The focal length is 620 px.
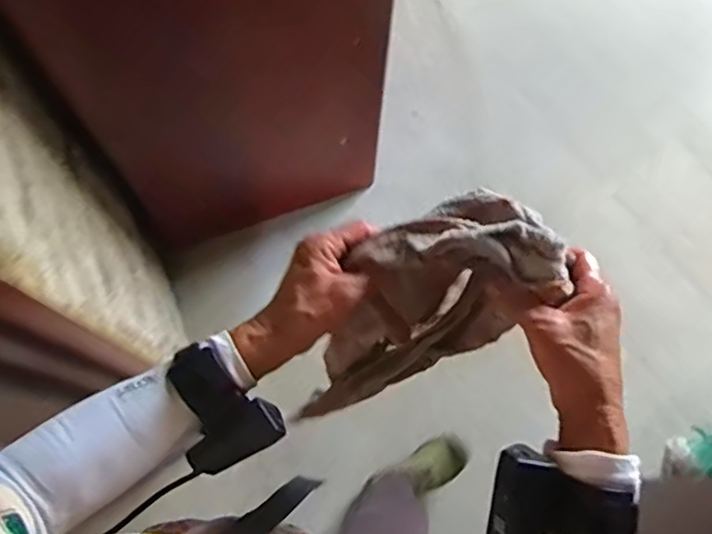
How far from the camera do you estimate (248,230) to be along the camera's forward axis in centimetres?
144.3

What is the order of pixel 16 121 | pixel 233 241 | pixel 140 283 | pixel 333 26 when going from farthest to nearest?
pixel 233 241
pixel 140 283
pixel 333 26
pixel 16 121

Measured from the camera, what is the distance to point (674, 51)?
5.709ft

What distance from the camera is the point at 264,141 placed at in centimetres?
124.5

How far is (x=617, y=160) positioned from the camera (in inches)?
66.03

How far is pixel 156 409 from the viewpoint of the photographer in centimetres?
44.7

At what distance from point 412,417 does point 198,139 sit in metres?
0.715

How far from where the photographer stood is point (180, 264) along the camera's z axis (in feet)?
4.636

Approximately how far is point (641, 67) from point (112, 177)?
4.711 feet

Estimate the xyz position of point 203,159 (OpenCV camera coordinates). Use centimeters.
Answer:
(-30.0, -21.1, 122.1)

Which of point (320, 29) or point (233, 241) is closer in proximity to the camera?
point (320, 29)

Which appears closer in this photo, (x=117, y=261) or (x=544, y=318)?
(x=544, y=318)

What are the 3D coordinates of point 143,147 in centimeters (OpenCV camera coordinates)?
(-39.0, -21.9, 113.7)

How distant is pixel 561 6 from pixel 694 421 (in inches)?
46.85

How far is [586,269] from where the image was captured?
0.450 meters

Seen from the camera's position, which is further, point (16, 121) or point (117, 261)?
point (117, 261)

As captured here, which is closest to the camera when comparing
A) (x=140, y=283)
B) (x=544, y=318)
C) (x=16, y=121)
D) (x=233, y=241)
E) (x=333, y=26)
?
(x=544, y=318)

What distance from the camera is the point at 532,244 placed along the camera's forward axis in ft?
1.437

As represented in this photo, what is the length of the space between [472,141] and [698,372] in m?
0.805

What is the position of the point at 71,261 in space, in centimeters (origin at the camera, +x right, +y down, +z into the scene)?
(-36.5, -0.7, 79.5)

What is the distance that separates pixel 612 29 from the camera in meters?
1.781

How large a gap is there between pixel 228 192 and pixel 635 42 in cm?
124.8

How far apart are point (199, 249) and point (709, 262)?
121.8 centimetres
